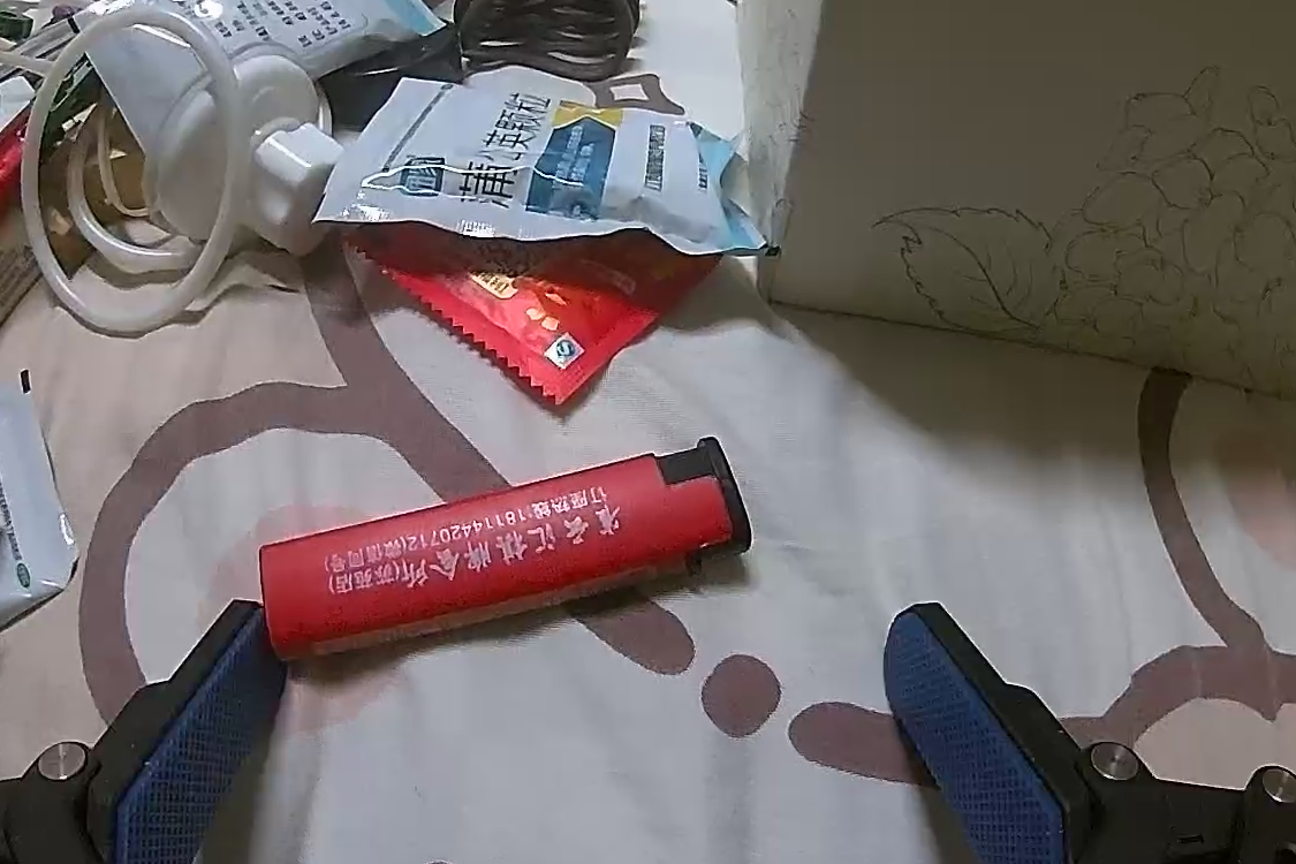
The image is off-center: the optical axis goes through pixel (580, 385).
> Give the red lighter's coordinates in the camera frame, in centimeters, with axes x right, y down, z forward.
(-1.3, 2.2, 10.7)
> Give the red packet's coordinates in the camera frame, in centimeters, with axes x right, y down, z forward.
(-0.6, -2.0, 14.1)
